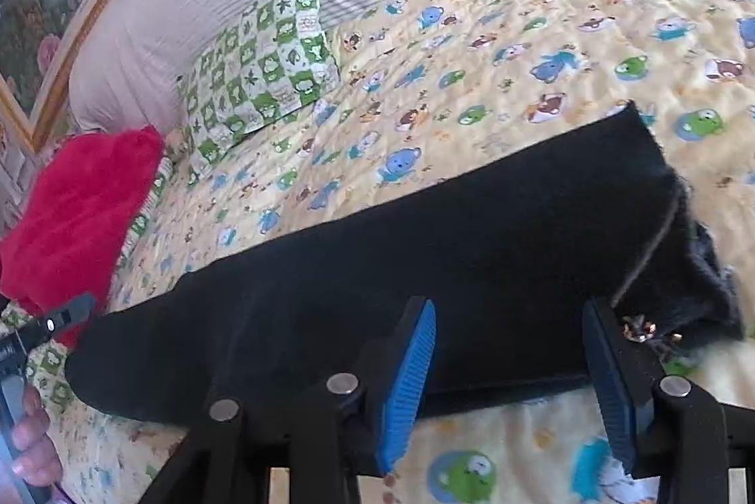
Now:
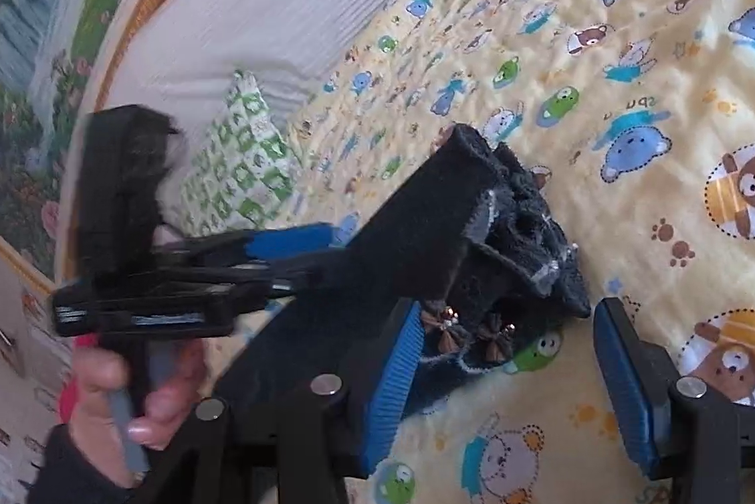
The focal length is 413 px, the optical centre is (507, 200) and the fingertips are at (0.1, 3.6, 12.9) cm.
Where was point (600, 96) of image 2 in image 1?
[749, 133]
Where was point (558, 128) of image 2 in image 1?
[701, 147]
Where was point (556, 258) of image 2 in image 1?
[723, 274]
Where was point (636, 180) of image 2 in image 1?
out of view
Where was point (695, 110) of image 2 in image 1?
out of view
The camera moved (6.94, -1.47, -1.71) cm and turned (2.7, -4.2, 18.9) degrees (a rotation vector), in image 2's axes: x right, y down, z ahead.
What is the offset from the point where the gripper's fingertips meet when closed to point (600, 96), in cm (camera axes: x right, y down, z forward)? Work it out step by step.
Match in image 1: (749, 133)
Lens distortion: too large to triangulate
Estimated depth ~ 18.3 cm
Right of the camera ~ 4.3 cm
Down from the camera ~ -4.8 cm
From the fingertips = (right, down, depth) - fingertips = (4.3, -4.8, 18.3) - (0.1, 3.6, 12.9) = (4.2, -8.4, 5.4) cm
Between the fingers? no
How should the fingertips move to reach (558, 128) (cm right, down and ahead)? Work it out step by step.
Match in image 1: (701, 147)
Lens distortion: too large to triangulate
Estimated depth ~ 19.3 cm
Right of the camera = (x - centre x) * depth / focal length = (558 - 507) * 19.3 / 413 = 2.4 cm
Down from the camera = (y - centre y) * depth / focal length = (128 - 200) * 19.3 / 413 = -3.4 cm
From the fingertips = (right, down, depth) - fingertips = (2.4, -3.4, 19.3) - (0.1, 3.6, 12.9) = (2.3, -7.0, 6.4) cm
Between the fingers? no
